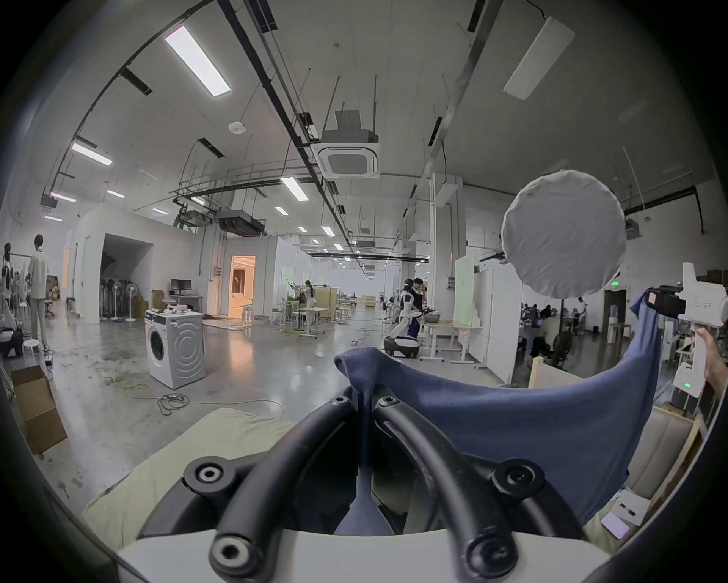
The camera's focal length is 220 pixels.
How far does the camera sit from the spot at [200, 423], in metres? ~0.81 metres.
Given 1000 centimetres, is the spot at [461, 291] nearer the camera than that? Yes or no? Yes.
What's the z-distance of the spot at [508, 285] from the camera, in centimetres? ~273 centimetres.
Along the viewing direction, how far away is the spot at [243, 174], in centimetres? ~557 centimetres.
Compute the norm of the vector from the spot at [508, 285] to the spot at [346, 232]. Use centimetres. ~624 centimetres.
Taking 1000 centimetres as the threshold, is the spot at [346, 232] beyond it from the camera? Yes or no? No.
